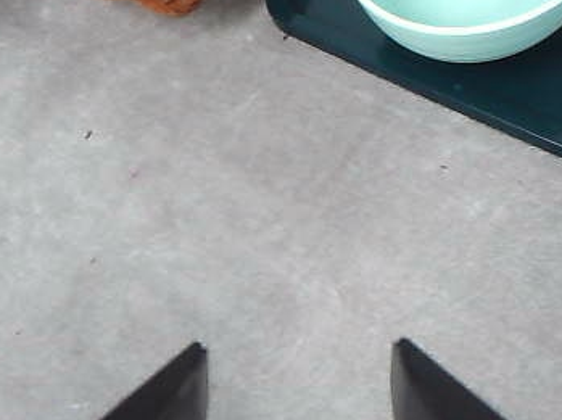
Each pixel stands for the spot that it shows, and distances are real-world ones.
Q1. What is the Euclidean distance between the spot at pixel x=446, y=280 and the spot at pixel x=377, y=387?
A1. Approx. 54 millimetres.

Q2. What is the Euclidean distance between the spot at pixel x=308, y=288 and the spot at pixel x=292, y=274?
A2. Approx. 11 millimetres.

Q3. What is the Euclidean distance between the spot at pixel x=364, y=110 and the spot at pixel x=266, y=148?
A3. Approx. 53 millimetres.

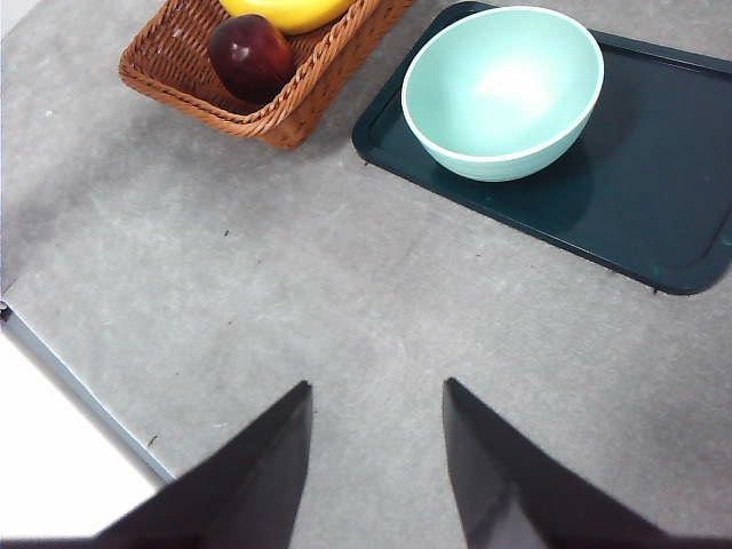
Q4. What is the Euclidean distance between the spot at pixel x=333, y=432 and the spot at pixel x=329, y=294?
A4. Approx. 92 millimetres.

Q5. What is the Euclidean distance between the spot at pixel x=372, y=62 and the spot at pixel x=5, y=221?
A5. Approx. 372 millimetres.

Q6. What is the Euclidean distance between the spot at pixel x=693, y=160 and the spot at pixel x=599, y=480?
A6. Approx. 200 millimetres.

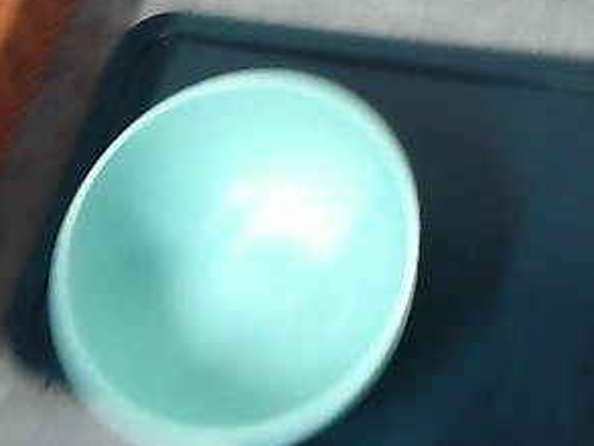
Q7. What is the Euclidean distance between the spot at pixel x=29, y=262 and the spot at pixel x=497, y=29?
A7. Approx. 203 millimetres.

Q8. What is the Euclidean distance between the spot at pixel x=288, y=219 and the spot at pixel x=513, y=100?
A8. Approx. 89 millimetres.

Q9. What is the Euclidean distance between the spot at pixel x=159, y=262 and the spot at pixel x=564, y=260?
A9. Approx. 138 millimetres.

